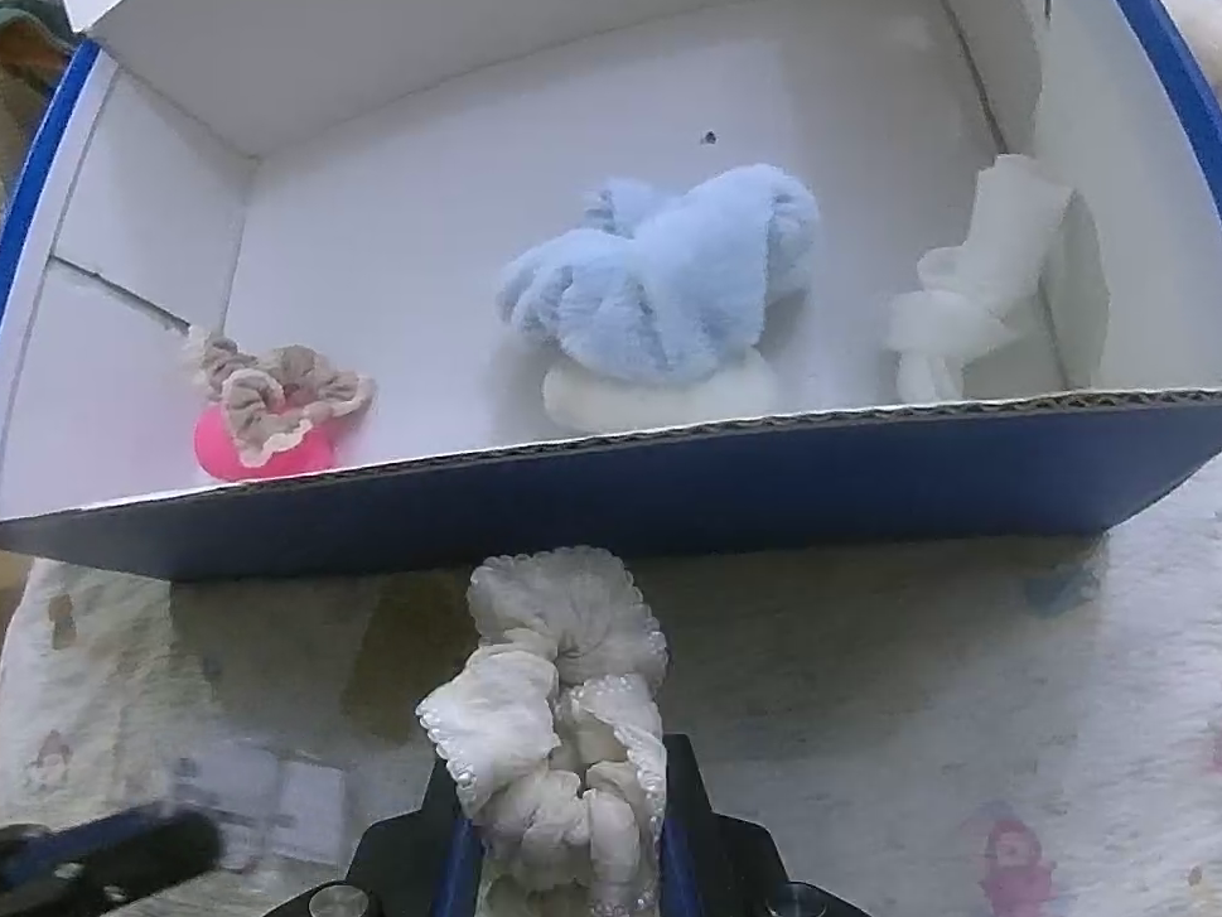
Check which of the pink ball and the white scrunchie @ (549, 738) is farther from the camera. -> the pink ball
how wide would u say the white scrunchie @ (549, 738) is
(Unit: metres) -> Roughly 0.035 metres.
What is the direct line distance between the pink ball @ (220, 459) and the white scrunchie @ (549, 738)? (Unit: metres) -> I get 0.190 metres.
